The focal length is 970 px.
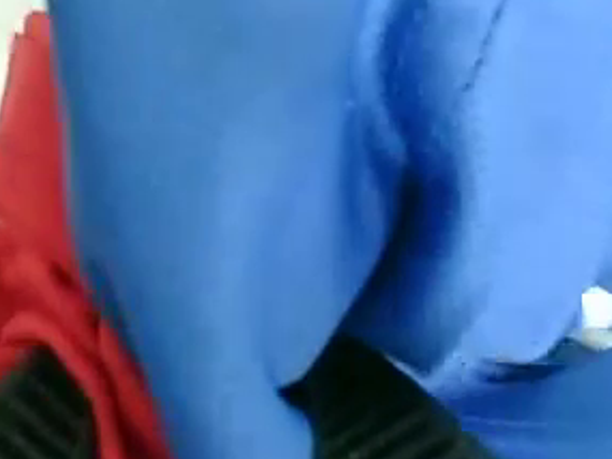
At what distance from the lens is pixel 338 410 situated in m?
0.111

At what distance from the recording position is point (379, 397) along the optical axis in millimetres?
113

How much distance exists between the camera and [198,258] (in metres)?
0.101

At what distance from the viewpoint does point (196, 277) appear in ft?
0.334

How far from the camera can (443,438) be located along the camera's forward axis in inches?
4.15

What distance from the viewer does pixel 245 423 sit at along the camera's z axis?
0.342ft
